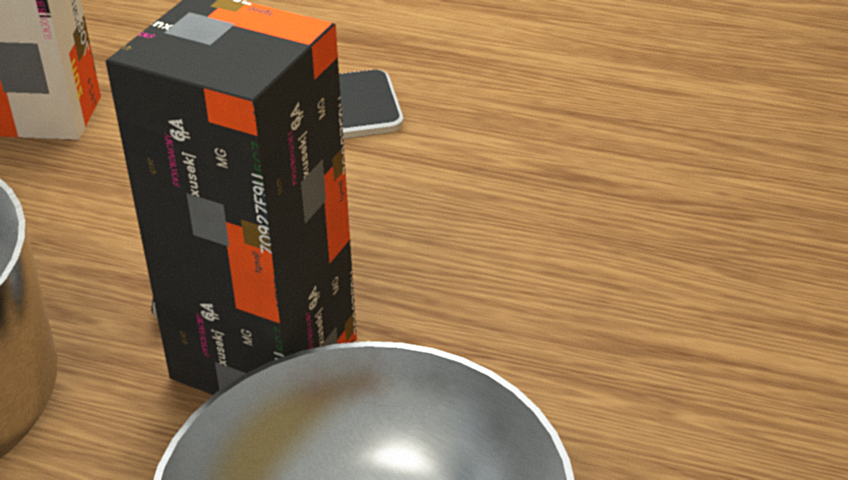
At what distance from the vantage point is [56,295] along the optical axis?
743 mm

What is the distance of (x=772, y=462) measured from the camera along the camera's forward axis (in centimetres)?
64.0

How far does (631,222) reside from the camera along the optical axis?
0.787 metres

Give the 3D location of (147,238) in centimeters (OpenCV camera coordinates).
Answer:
(-13.4, -0.1, 62.4)

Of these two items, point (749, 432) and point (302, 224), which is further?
point (749, 432)

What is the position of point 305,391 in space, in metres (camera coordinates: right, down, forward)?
(-0.058, 0.074, 0.630)

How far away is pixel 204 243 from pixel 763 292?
1.071 ft

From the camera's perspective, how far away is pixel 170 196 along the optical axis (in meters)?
0.597

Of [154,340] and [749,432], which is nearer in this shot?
[749,432]

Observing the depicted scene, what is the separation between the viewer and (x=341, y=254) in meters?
0.660

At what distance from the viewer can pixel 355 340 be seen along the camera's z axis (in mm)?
709

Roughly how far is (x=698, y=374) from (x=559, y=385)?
0.075 metres

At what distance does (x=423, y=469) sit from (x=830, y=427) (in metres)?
0.211

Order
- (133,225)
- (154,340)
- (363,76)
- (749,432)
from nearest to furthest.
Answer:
(749,432) → (154,340) → (133,225) → (363,76)

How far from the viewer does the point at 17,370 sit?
639mm

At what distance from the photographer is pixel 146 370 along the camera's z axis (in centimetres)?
69.5

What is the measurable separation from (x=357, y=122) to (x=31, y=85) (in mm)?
214

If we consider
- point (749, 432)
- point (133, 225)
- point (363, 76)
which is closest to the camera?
point (749, 432)

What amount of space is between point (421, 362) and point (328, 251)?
7.3 centimetres

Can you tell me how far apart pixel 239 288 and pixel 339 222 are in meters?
0.064

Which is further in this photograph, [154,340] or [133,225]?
[133,225]

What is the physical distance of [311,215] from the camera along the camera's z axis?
615mm

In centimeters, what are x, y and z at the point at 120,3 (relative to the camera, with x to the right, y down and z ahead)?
(-23.7, -18.5, 100.4)
